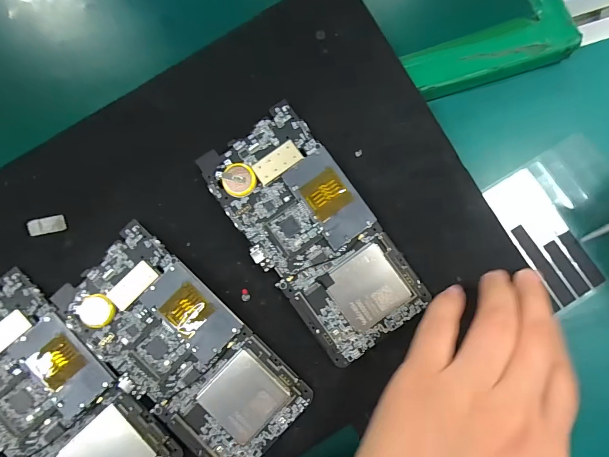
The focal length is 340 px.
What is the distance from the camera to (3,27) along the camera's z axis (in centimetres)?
116.4

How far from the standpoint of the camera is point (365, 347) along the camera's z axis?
0.203m

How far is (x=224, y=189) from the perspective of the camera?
218 millimetres

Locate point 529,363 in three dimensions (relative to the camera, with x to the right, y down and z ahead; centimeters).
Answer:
(10.0, 6.0, 14.0)

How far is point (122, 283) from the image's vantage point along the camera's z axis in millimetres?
214

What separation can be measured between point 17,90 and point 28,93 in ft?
0.139

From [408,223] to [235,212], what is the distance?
109 millimetres

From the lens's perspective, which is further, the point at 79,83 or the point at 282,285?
the point at 79,83

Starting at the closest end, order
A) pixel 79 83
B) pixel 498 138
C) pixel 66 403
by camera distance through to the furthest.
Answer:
pixel 66 403 < pixel 498 138 < pixel 79 83

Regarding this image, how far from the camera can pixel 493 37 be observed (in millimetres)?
235

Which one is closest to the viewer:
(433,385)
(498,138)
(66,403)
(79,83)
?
(433,385)

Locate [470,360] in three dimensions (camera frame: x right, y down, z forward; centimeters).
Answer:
(7.4, 5.9, 14.2)

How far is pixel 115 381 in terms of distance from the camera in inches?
8.18

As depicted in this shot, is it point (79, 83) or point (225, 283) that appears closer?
point (225, 283)

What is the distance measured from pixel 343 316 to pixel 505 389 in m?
0.096

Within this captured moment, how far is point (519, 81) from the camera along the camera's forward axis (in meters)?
0.548

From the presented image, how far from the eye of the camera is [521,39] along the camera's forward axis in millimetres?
231

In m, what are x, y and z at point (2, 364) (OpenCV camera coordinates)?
(-0.172, 0.079, 0.208)

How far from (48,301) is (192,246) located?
3.47 inches

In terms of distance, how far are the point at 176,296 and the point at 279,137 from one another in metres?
0.116

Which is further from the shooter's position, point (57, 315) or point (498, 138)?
point (498, 138)

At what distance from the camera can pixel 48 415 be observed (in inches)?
7.98

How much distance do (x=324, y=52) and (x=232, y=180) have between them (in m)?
0.103
